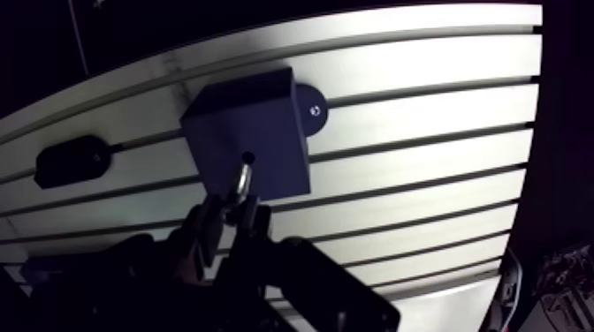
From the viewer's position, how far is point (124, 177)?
1.044ft

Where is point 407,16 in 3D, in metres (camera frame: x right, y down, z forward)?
(0.090, -0.126, 0.236)

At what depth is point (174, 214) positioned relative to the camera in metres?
0.34

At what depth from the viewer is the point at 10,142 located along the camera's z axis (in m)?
0.29

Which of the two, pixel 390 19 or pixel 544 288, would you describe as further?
pixel 544 288

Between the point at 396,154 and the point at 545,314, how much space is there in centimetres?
237.9

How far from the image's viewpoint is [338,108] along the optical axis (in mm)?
281

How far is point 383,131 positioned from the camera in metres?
0.29

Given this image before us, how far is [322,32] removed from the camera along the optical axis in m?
0.24

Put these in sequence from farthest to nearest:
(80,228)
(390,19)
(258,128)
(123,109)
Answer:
1. (80,228)
2. (123,109)
3. (390,19)
4. (258,128)

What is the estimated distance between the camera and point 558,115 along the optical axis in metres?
1.26

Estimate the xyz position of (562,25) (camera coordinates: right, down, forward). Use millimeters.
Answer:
(1172, -655, 1018)

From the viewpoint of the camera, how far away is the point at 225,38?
24.7cm

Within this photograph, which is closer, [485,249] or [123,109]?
[123,109]

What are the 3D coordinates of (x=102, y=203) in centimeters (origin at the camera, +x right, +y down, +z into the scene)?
(-21.6, 3.2, 33.8)

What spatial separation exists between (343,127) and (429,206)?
134mm

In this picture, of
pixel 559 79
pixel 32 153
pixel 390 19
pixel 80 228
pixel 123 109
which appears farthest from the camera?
pixel 559 79

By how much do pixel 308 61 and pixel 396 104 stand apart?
3.32 inches

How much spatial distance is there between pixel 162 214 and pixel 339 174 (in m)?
0.19

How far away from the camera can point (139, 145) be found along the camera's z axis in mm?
303

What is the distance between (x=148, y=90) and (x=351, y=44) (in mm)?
176

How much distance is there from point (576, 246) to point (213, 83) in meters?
2.58
